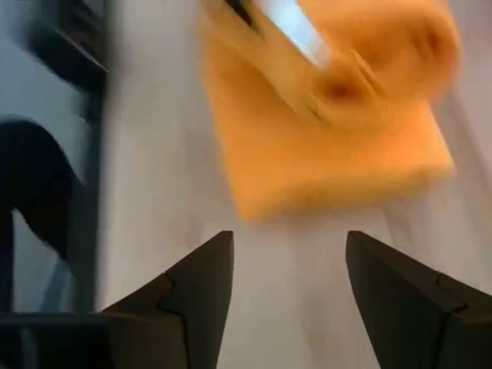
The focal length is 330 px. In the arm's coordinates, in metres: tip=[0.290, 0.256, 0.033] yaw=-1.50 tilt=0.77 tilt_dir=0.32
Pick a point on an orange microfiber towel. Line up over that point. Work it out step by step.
Orange microfiber towel: at (331, 139)
Going straight down, the gripper lands at: (312, 265)
Error right in the picture ≈ 0.014 m
Error up in the picture ≈ 0.041 m
Picture right, in the arm's axes = (cos(yaw), sin(yaw)) = (cos(-1.50), sin(-1.50)) = (0.071, -0.997)
Picture up, in the arm's axes = (-sin(yaw), cos(yaw)) = (0.997, 0.071)
Move = error right × picture right + error up × picture up = 0.014 × (0.071, -0.997) + 0.041 × (0.997, 0.071) = (0.042, -0.011) m
Goal = tip + move = (0.290, 0.256) + (0.042, -0.011) = (0.332, 0.245) m
Distance to move = √(0.042² + (-0.011)²) = 0.043 m
Lined up to begin with (within 0.02 m)? 0.043 ≥ 0.02, so no
